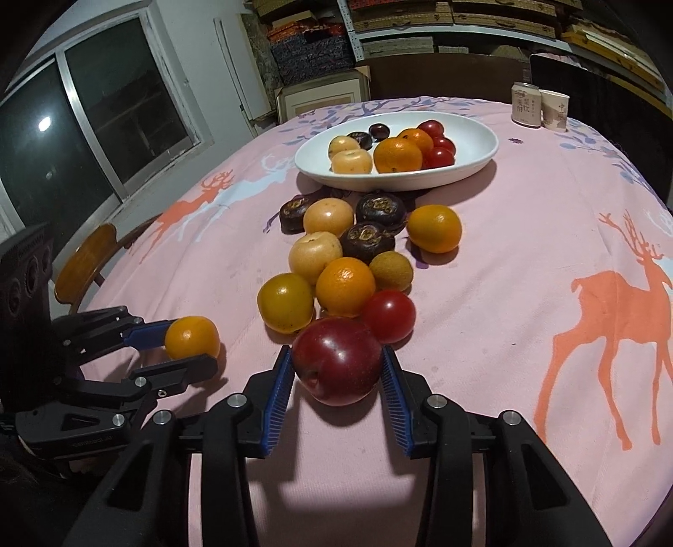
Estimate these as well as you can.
In reality, the red plum is 3.8 cm wide.
The red plum is at a depth of 10.0 cm.
A straight line from the small red tomato at (388,316) to the red plum at (336,359) would be 4.5 cm long.
